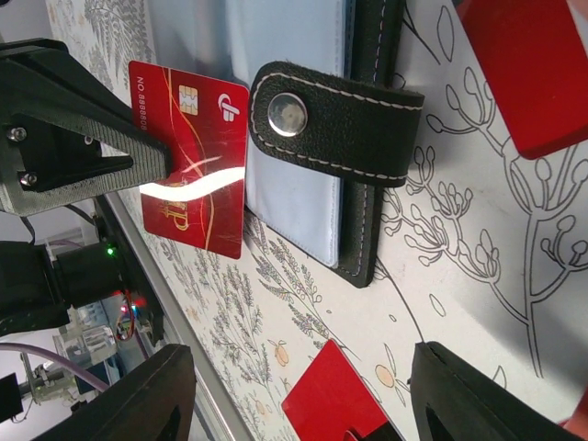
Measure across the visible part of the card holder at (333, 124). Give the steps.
Real size ≈ 3.8 cm
Edge pixels: (250, 114), (412, 151)
Apparent size = √((412 − 250)² + (151 − 114)²) = 166 px
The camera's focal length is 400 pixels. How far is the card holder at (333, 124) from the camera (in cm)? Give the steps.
Distance = focal length × real size / apparent size = 400 × 3.8 / 166 = 9.2 cm
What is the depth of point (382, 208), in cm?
11.7
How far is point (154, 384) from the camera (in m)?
0.073
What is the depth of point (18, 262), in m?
0.371
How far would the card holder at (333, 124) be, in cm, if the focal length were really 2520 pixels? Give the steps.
Distance = focal length × real size / apparent size = 2520 × 3.8 / 166 = 57.7 cm
